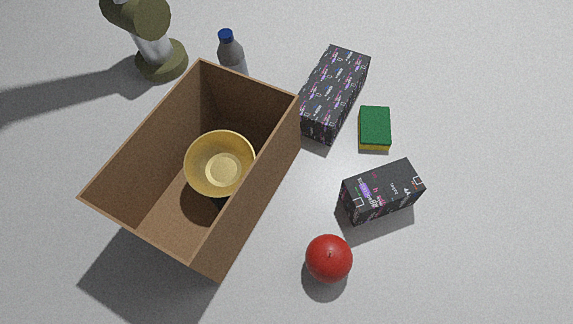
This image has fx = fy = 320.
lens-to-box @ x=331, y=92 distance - 637 mm
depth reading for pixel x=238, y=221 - 495 mm
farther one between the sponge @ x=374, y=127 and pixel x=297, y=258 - The sponge @ x=374, y=127
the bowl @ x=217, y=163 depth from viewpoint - 609 mm
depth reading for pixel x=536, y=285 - 517 mm
